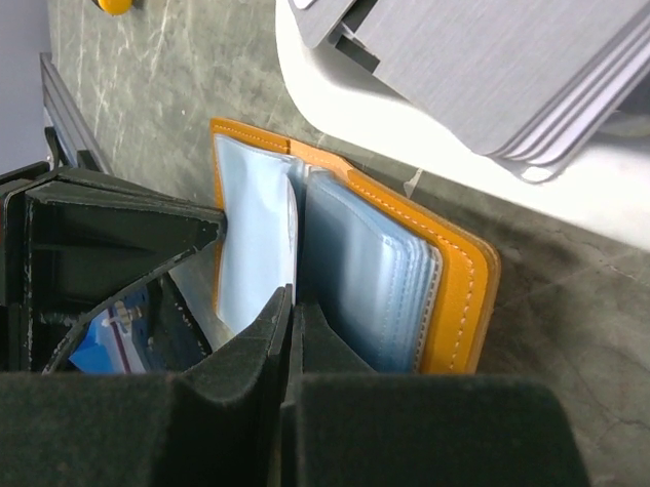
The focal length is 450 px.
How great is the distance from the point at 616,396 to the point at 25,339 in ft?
0.730

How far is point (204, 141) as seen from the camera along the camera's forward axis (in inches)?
8.70

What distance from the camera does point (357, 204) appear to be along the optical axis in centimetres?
12.8

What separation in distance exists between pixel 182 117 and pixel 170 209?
67 mm

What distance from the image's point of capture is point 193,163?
0.237 m

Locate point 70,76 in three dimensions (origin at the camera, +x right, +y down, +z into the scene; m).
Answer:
(-0.256, -0.168, 0.436)

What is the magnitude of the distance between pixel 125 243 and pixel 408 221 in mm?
140

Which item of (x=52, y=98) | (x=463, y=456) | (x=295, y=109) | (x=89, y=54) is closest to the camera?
(x=463, y=456)

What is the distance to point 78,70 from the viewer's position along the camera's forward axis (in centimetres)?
40.0

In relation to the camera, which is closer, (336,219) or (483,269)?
(483,269)

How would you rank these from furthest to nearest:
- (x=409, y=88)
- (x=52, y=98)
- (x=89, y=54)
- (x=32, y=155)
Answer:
(x=32, y=155) → (x=52, y=98) → (x=89, y=54) → (x=409, y=88)

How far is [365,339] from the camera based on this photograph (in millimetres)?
124

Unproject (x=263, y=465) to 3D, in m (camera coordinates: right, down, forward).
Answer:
(-0.008, 0.030, 0.061)

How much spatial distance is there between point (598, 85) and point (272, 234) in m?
0.135

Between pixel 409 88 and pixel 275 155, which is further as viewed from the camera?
pixel 275 155

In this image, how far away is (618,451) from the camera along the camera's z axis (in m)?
0.095

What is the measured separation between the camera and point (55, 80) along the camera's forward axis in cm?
49.1

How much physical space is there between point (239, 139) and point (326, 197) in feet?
0.216

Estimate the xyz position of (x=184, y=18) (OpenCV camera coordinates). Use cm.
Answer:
(-6.9, -11.0, 21.5)

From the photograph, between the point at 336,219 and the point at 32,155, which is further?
the point at 32,155

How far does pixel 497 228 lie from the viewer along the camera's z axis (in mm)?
107

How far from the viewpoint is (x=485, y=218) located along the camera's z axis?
0.357ft

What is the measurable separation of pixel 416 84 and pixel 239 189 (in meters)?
0.135
